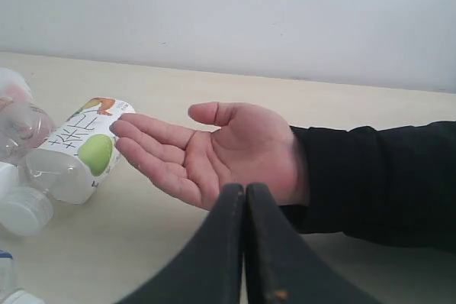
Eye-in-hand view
fingertip approach distance the orange-green bottle near (77, 155)	21 centimetres
the orange-green bottle near (77, 155) sideways distance from gripper	15 centimetres to the left
